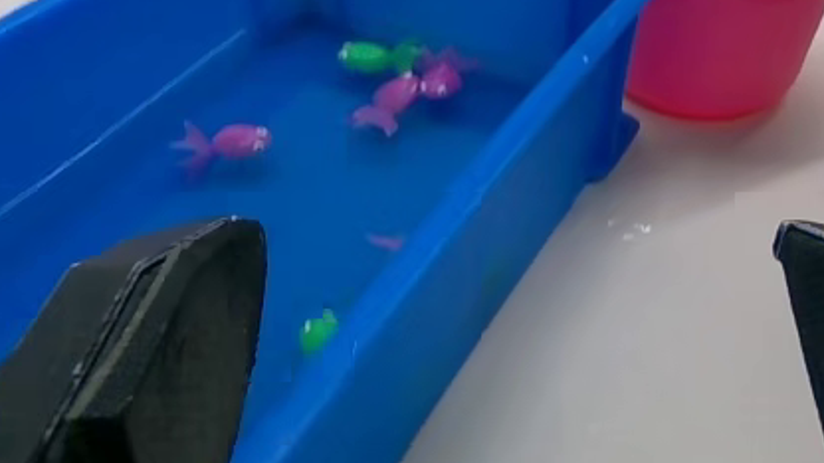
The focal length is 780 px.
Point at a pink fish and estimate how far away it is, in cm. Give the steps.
Position in the image: (240, 139)
Opposite edges: (171, 146), (264, 150)
Apparent size = sqrt((264 - 171)^2 + (150 - 146)^2) = 93 px
Physical size ≈ 3.9 cm
Distance from the camera = focal length * physical size / apparent size = 780 * 3.9 / 93 = 32.7 cm
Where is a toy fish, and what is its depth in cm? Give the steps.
Position in the image: (359, 58)
Opposite edges: (339, 58), (418, 58)
Apparent size = 418 - 339 = 79 px
Physical size ≈ 3.7 cm
Distance from the camera = focal length * physical size / apparent size = 780 * 3.7 / 79 = 36.5 cm
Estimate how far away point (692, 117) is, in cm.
34.7
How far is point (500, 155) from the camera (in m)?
0.212
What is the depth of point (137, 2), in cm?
29.4
